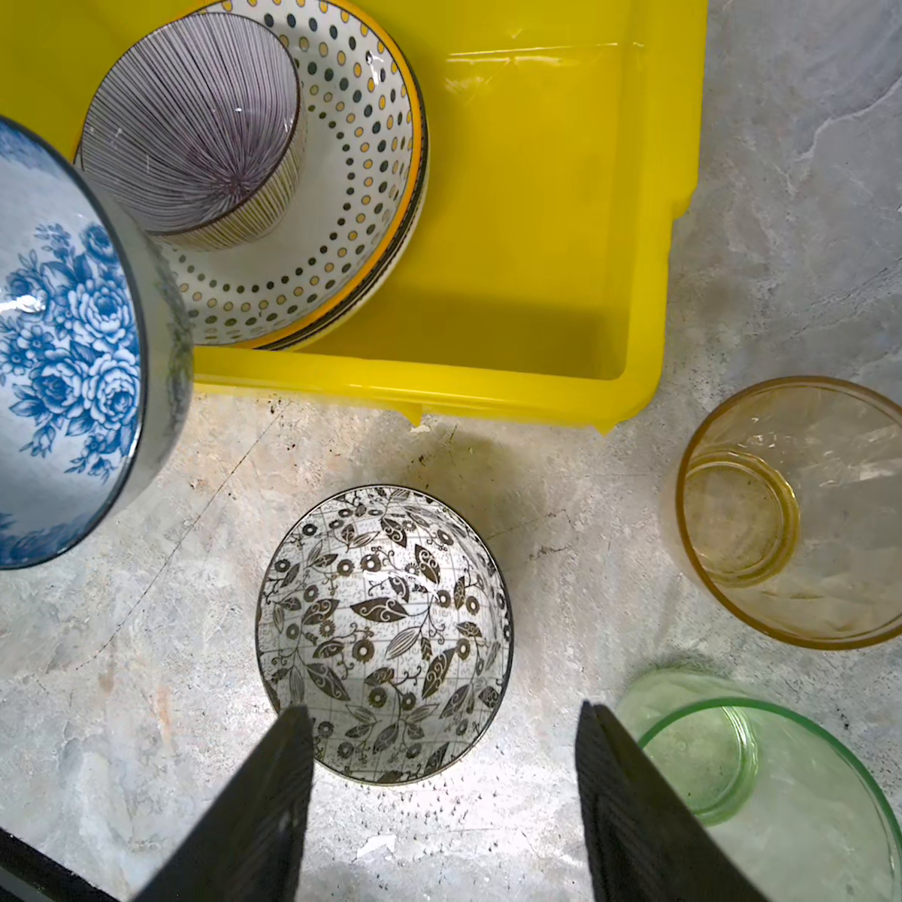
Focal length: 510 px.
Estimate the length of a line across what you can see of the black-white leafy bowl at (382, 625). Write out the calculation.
Physical span ≈ 11.9 cm
Edge pixels: (298, 522), (476, 744)
Span in the image = √((476 - 298)² + (744 - 522)²) = 285 px
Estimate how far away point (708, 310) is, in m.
0.270
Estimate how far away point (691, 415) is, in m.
0.264
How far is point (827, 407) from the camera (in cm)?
18.1
